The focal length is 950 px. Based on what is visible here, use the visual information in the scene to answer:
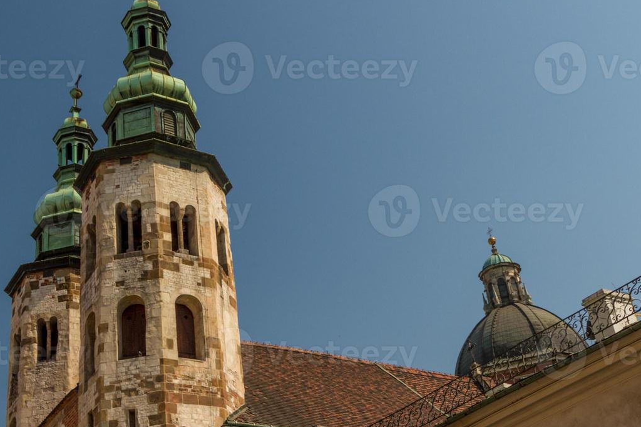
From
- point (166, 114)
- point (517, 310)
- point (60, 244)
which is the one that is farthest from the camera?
point (517, 310)

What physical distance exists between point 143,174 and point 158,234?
91.7 inches

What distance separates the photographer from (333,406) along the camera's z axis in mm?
30439

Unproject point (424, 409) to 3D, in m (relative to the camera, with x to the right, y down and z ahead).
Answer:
(3.46, 6.54, 31.58)

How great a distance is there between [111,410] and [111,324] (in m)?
2.73

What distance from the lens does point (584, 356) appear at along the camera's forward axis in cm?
1409

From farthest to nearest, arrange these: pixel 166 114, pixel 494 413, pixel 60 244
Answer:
pixel 60 244 > pixel 166 114 > pixel 494 413

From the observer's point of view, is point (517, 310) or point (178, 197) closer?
point (178, 197)

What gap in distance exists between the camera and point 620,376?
13782 mm

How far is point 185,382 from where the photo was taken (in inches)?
1061

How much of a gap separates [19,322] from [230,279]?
38.5 feet

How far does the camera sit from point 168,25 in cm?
3638

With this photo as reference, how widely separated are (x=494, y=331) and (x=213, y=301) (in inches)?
1257

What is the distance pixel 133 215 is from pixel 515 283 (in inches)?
1564

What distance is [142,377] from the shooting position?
26.8 m

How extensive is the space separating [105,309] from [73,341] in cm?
956

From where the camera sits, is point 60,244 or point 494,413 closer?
point 494,413

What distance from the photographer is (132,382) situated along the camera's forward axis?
1053 inches

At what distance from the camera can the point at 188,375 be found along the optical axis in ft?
89.1

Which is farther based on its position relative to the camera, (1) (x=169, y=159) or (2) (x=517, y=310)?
(2) (x=517, y=310)

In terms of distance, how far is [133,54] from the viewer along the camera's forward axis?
3480 centimetres

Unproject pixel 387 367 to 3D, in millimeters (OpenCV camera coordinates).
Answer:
(2563, 5885, 36239)

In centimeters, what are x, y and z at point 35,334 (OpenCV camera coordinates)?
(-1138, 485, 3719)
